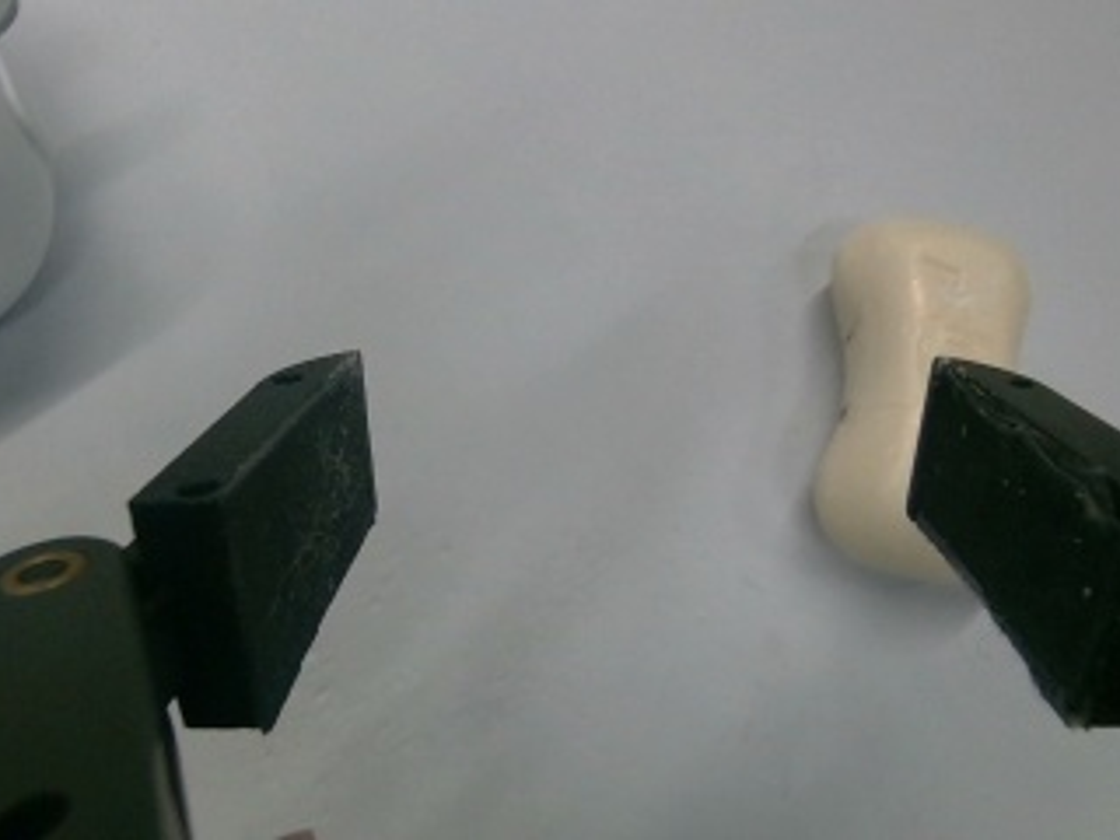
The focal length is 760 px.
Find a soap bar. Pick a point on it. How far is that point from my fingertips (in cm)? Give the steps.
Where the fingertips would meet: at (628, 387), depth: about 10.8 cm
Soap bar: at (925, 278), depth: about 18.3 cm
Forward = object depth - fingertip depth = 18.3 - 10.8 = 7.5 cm
Right of the fingertips: about 7.5 cm
Down from the fingertips: about -3.0 cm
Distance = sqrt(forward^2 + right^2 + down^2) = sqrt(7.5^2 + 7.5^2 + (-3.0)^2) = 11.0 cm
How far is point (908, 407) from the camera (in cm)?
17.2
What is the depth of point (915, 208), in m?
0.229
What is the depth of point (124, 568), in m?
0.070
